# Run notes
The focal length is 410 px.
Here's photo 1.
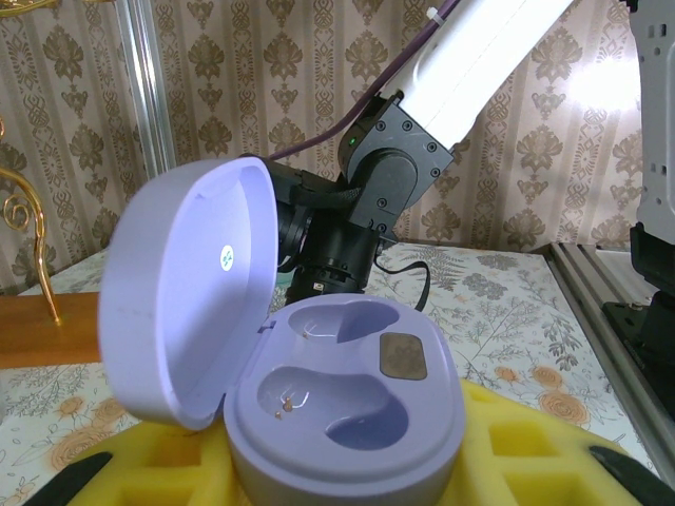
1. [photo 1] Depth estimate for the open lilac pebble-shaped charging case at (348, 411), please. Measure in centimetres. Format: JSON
{"answer_cm": 6.9}
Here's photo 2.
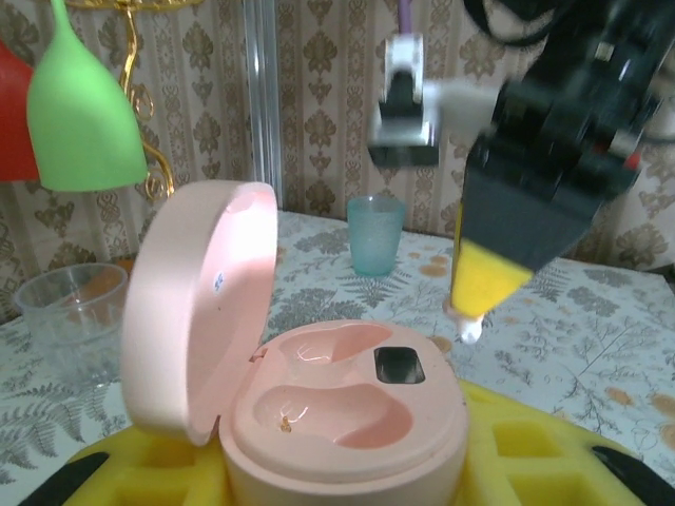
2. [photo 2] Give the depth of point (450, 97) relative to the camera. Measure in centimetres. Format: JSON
{"answer_cm": 21.2}
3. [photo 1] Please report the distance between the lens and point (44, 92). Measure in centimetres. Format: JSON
{"answer_cm": 57.1}
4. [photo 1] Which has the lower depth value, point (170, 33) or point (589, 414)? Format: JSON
{"answer": "point (589, 414)"}
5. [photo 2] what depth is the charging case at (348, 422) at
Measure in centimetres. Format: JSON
{"answer_cm": 6.0}
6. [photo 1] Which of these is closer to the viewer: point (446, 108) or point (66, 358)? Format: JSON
{"answer": "point (446, 108)"}
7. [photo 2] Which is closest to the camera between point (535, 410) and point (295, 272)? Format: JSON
{"answer": "point (535, 410)"}
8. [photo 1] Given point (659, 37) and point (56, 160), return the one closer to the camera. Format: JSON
{"answer": "point (659, 37)"}
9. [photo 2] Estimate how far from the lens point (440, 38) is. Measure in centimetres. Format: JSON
{"answer_cm": 65.0}
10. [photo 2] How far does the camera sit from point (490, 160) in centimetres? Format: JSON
{"answer_cm": 19.4}
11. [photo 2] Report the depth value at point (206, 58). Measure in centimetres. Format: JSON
{"answer_cm": 67.7}
